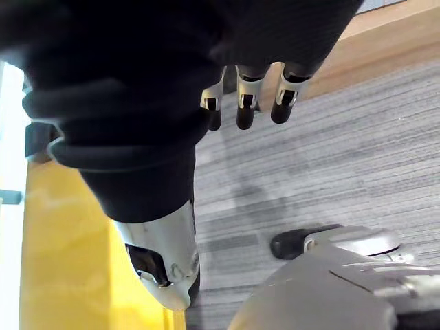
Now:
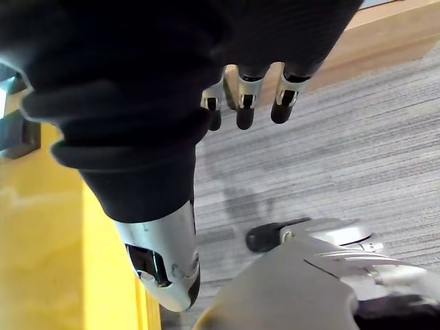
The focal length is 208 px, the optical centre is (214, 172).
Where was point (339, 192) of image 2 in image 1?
[373, 198]
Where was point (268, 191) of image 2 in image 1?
[294, 196]
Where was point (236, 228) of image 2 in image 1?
[259, 234]
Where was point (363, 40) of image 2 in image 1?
[401, 35]
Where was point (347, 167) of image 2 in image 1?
[381, 171]
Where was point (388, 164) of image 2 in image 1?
[426, 168]
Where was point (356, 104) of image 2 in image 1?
[391, 103]
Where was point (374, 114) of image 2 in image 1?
[411, 113]
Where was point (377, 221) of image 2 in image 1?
[414, 229]
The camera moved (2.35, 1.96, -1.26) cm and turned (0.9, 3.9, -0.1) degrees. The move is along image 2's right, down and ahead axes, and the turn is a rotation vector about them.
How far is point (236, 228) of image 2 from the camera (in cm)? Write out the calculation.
Match in image 1: (259, 234)
Lens distortion: small
Without the rotation = (259, 234) rotated by (-0.9, -3.9, 0.1) degrees = (244, 237)
Parallax in y = 237 - 228 = 9 px, too small to triangulate
Depth by eye ≈ 58.4 cm
